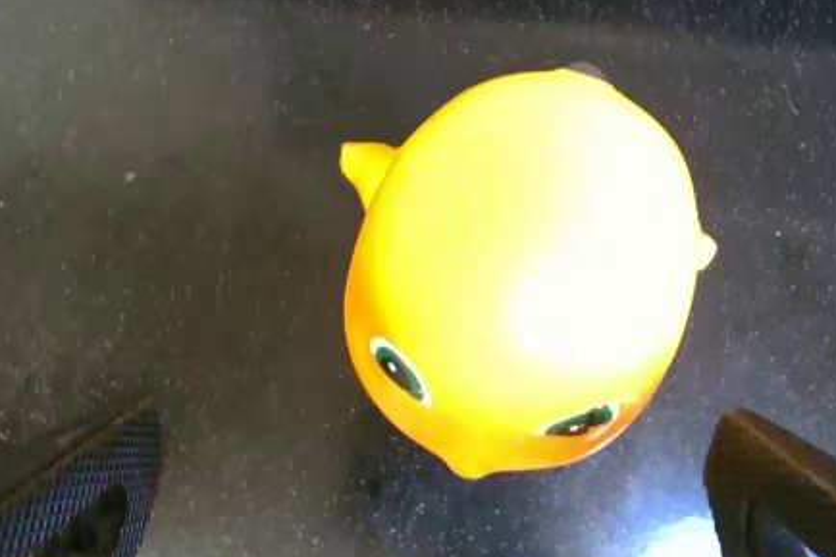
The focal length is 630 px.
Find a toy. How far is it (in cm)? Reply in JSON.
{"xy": [532, 293], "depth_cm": 8.9}
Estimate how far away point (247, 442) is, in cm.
21.8
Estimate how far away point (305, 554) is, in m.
0.209
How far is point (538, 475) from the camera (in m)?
0.208
